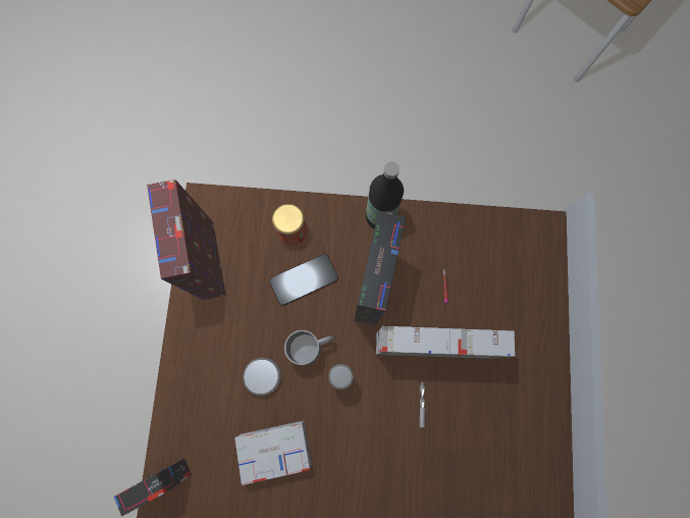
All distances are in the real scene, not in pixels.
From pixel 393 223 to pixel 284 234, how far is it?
0.982 ft

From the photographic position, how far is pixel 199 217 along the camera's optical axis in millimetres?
1088

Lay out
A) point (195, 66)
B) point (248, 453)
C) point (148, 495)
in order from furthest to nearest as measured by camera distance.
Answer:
point (195, 66)
point (248, 453)
point (148, 495)

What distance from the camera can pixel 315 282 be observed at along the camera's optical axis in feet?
3.90

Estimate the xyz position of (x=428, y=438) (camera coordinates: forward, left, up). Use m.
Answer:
(1.114, -0.197, -0.424)

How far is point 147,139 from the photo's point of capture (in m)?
2.16

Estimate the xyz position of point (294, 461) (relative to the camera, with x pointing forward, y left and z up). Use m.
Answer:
(1.042, 0.110, -0.441)

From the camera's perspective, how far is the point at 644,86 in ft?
7.35

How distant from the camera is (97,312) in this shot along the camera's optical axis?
1991 millimetres

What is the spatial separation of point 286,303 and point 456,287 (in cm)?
42.4

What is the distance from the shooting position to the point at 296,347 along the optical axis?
1157mm

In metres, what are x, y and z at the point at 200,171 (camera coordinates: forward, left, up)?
(2.131, 0.628, 0.379)

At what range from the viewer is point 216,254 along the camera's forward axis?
1.19m

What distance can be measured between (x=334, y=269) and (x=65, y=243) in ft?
4.68

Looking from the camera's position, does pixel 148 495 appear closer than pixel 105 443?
Yes

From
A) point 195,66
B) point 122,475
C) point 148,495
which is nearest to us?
point 148,495

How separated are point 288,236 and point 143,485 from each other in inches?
23.12

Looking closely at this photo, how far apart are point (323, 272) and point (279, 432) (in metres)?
0.39

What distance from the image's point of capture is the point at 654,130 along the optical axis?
219.0 centimetres

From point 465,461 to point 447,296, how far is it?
391 millimetres

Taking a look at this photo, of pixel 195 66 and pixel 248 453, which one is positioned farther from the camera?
pixel 195 66

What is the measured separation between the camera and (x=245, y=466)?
3.413 feet

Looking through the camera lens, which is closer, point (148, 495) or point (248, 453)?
point (148, 495)
